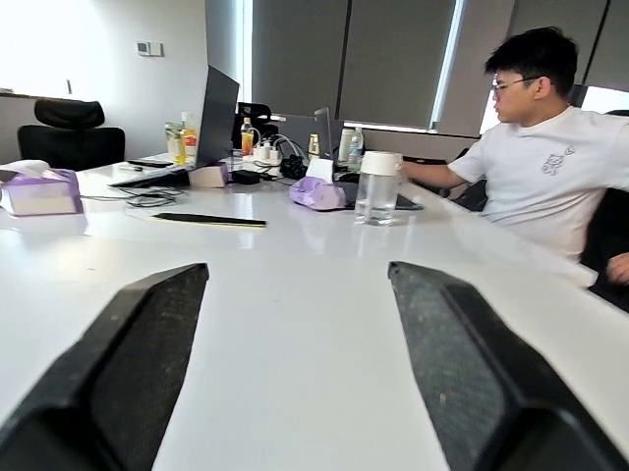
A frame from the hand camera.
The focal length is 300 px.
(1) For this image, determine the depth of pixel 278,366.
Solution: 24.6 centimetres.
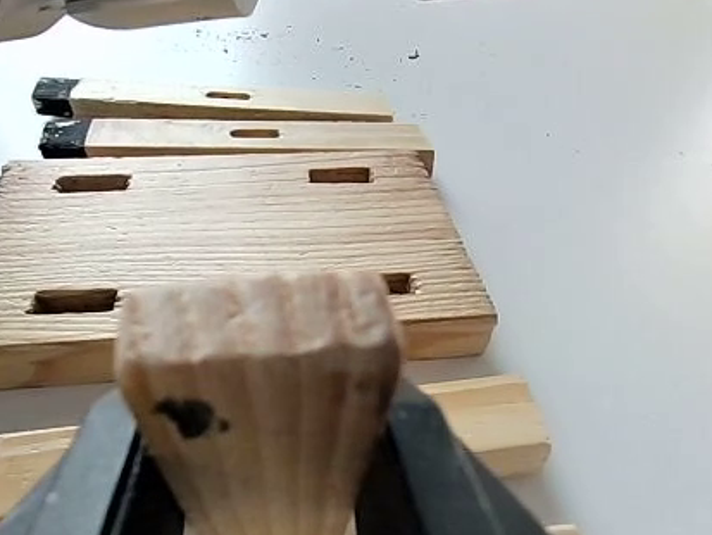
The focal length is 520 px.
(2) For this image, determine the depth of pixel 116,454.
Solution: 6.2 centimetres.
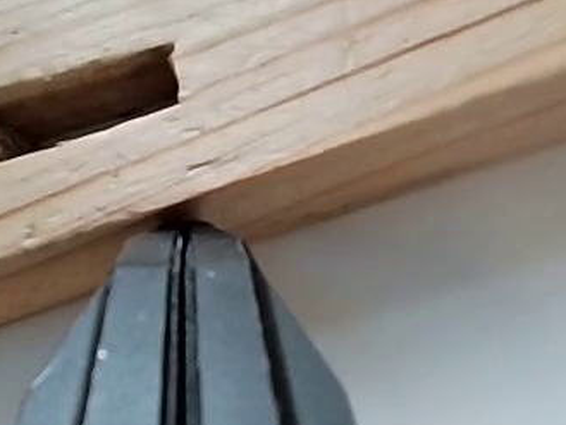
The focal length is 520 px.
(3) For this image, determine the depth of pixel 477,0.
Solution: 10.6 centimetres.
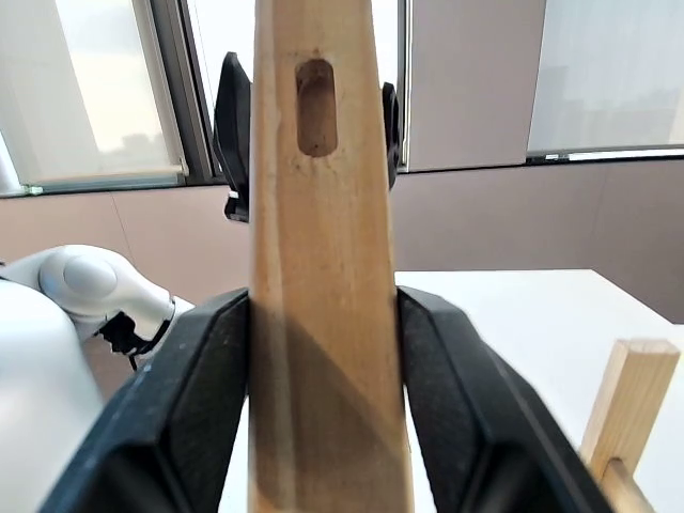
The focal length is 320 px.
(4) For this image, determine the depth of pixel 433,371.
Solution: 6.8 centimetres.
